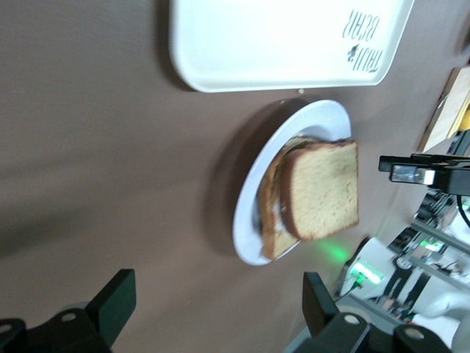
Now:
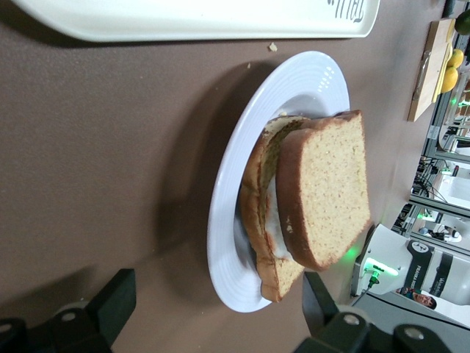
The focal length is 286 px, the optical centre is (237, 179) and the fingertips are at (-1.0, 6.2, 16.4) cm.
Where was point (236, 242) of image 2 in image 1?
[252, 215]
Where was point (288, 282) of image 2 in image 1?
[280, 250]
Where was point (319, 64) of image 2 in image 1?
[329, 107]
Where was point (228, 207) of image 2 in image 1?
[252, 191]
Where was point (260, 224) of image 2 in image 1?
[269, 206]
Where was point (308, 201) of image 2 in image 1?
[297, 194]
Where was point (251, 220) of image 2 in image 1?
[264, 203]
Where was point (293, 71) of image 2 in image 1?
[310, 111]
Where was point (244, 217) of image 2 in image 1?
[260, 200]
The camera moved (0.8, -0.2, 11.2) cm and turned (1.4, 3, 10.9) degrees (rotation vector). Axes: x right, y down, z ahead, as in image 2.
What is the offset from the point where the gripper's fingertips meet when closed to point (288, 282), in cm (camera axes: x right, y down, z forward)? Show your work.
Same point in image 1: (280, 250)
Lens distortion: small
With the camera's turn undone = (280, 250) rotated by (-1.4, -3, -10.9) degrees = (278, 249)
Parallax in y = 249 - 282 = -33 px
Pixels from centre = 249 - 179 = 70 px
Depth = (focal length · move down - pixels from centre · move ahead) / parallax = (286 · (-0.2) - 70 · 11.2) / (-33) = (-57.2 - 784) / (-33) = -841.2 / (-33) = 25.5 cm
Right of the camera = (x - centre x) · depth / focal length = (288 - 237) · 25.5 / 286 = 4.5 cm
Down from the camera = (y - centre y) · depth / focal length = (282 - 179) · 25.5 / 286 = 9.2 cm
Offset = (right, down, depth) - fingertips = (4.5, 9.2, 25.5) - (-1.0, 6.2, 16.4) = (5.5, 3.0, 9.1) cm
Would the fingertips close on that exact spot? no
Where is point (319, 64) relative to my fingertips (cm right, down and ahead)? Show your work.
Same point in image 1: (329, 107)
Lens distortion: small
With the camera's turn undone = (329, 107) rotated by (-1.4, -3, -10.9) degrees = (298, 101)
Parallax in y = 101 - 64 = 37 px
Pixels from centre = 101 - 179 = -78 px
Depth = (focal length · move down - pixels from centre · move ahead) / parallax = (286 · (-0.2) - (-78) · 11.2) / 37 = (-57.2 - (-873.6)) / 37 = 816.4 / 37 = 22.1 cm
Right of the camera = (x - centre x) · depth / focal length = (319 - 237) · 22.1 / 286 = 6.3 cm
Down from the camera = (y - centre y) · depth / focal length = (64 - 179) · 22.1 / 286 = -8.9 cm
Offset = (right, down, depth) - fingertips = (6.3, -8.9, 22.1) - (-1.0, 6.2, 16.4) = (7.3, -15.1, 5.7) cm
Would the fingertips close on that exact spot? no
